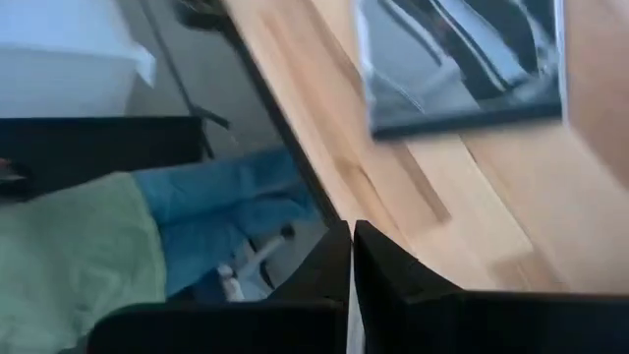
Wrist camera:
the surface at column 215, row 230 or the surface at column 310, row 172 nearer to camera The surface at column 310, row 172.
The surface at column 579, row 152 is how far from the camera in cm? No need to be exact. Spell it out. Eighteen centimetres.
Estimate how far from the lens the surface at column 274, row 46 is. (in cm) No need to be exact. Spell it out. Thirty-four centimetres.
For the surface at column 220, row 203 and the surface at column 44, row 28, which is farther from the camera? The surface at column 44, row 28.
